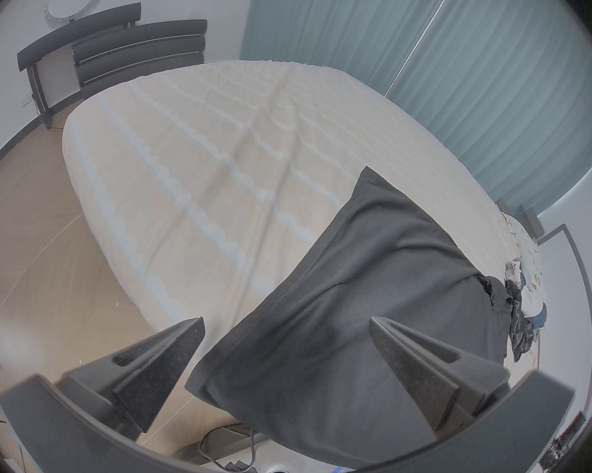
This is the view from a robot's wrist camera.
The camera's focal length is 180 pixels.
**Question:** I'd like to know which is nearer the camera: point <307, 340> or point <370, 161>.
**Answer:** Point <307, 340>

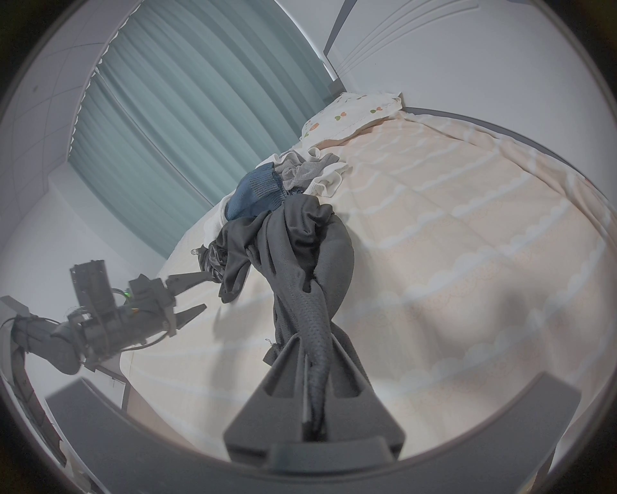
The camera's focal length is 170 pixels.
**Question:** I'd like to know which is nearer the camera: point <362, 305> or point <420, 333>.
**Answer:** Point <420, 333>

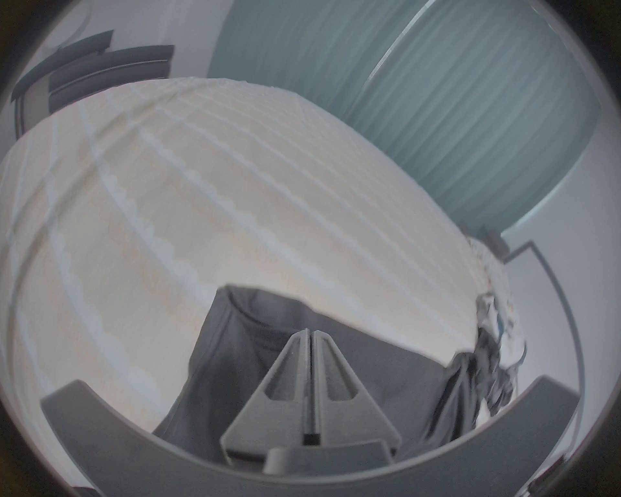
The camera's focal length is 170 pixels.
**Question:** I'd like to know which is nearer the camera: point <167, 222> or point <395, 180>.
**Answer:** Point <167, 222>

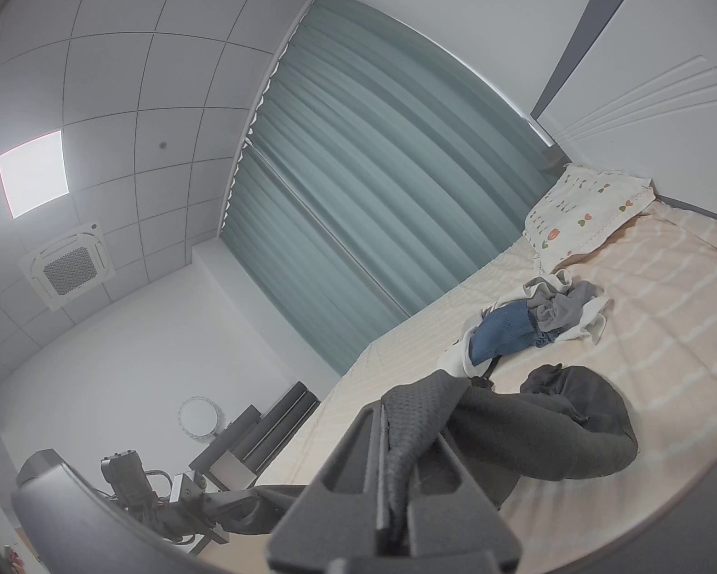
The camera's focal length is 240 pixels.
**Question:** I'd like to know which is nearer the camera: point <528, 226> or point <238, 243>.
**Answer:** Point <528, 226>

